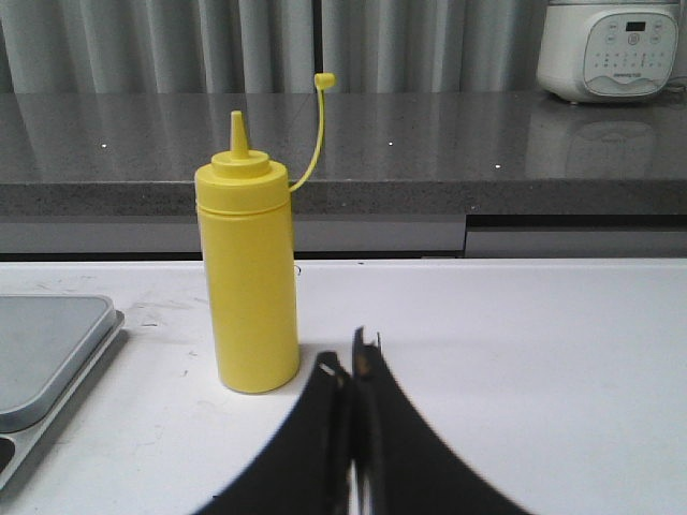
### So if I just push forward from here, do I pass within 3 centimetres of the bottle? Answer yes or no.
No.

